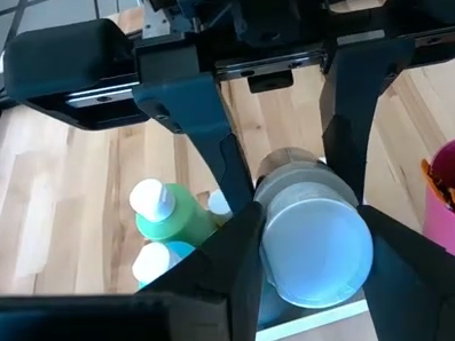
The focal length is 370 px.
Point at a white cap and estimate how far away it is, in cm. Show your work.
Position in the image: (151, 198)
Edges: (136, 185), (168, 216)
Span in the image = √((168 − 136)² + (216 − 185)²) = 45 px
Actual span ≈ 3.4 cm
Distance = focal length × actual span / span in the image = 370 × 3.4 / 45 = 28.0 cm
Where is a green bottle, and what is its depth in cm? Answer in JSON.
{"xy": [172, 219], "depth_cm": 28.7}
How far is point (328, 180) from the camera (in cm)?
10.9
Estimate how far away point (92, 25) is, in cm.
12.8
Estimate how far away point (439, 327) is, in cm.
6.1
